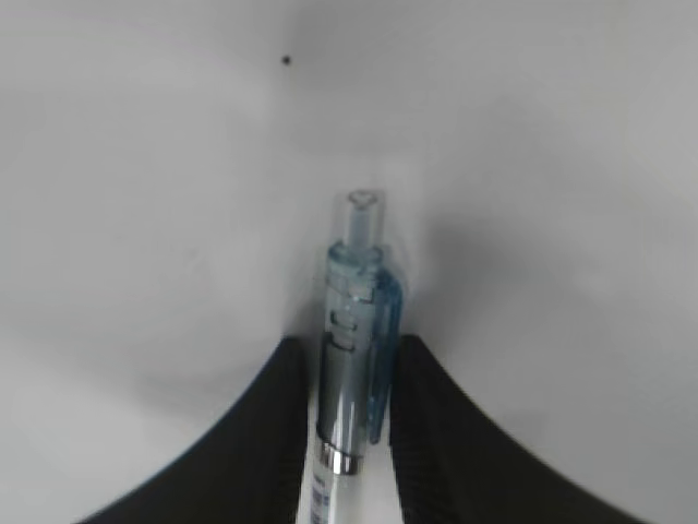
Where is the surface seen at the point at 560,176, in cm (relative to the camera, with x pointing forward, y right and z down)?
(10.1, 3.9, -1.2)

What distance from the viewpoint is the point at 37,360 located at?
0.403 ft

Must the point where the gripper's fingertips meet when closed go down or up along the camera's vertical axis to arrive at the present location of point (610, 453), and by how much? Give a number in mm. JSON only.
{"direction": "down", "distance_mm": 25}

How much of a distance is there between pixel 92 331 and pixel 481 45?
3.92 inches

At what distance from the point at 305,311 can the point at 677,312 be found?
78mm

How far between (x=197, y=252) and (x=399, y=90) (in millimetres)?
52

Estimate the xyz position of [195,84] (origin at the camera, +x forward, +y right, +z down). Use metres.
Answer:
(0.096, -0.028, -0.028)

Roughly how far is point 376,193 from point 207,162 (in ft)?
0.108

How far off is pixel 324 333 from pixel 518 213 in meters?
0.045

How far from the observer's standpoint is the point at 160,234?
0.109 meters

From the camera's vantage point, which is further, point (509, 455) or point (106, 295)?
point (106, 295)

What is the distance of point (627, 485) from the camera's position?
133 mm

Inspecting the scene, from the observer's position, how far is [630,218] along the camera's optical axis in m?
0.104

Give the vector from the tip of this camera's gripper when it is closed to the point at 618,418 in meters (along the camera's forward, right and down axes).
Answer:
(0.003, 0.063, 0.015)

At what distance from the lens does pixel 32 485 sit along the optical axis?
14.0cm

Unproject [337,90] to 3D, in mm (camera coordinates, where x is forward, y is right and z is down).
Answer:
(96, -3, -27)

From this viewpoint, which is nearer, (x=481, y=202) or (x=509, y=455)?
(x=509, y=455)

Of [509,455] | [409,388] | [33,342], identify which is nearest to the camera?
[509,455]

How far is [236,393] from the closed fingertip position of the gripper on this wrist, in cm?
2.8

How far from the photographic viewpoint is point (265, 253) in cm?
11.0

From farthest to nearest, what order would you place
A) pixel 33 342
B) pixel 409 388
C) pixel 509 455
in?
1. pixel 33 342
2. pixel 409 388
3. pixel 509 455

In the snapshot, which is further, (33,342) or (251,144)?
(33,342)

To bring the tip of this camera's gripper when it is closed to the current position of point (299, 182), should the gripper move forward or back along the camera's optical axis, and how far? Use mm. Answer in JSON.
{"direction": "back", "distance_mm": 18}

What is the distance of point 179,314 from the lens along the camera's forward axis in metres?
0.117

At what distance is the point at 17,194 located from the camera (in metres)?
0.106

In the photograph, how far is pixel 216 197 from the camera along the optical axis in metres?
0.105

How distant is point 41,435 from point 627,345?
0.139 metres
